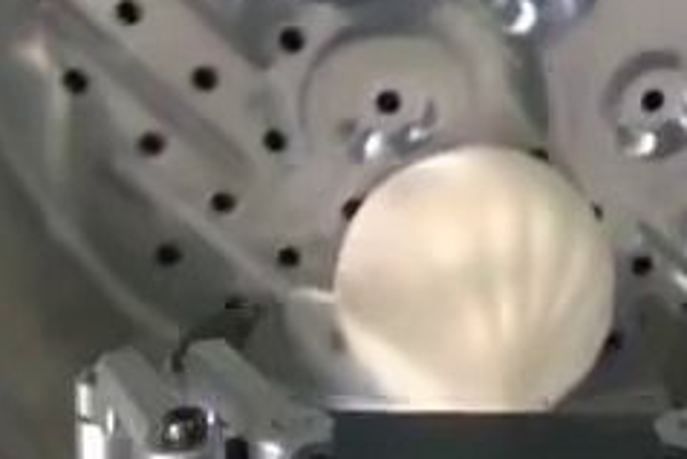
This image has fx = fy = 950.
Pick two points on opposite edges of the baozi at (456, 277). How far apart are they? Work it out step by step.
Real size ≈ 7.8 cm
Edges: (336, 277), (613, 277)
Size in pixels = 613 - 336 = 277 px
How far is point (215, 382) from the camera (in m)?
0.164
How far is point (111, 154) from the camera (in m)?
0.247
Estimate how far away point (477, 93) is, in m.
0.255
